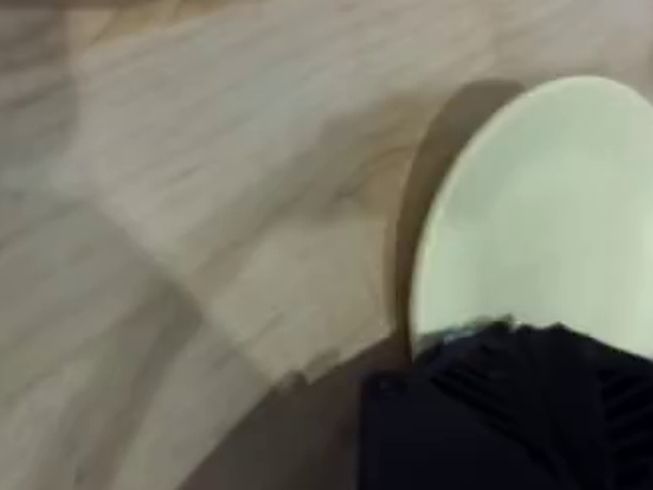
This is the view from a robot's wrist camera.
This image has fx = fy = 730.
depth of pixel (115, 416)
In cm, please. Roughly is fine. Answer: I'd estimate 13cm.
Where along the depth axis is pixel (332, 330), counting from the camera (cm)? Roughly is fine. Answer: Approximately 17cm.
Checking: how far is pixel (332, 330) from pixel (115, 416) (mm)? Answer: About 58mm.
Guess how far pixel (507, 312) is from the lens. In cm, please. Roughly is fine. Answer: Around 20cm.
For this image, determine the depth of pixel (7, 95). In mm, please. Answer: 113mm.
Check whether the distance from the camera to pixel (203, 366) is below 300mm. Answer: yep
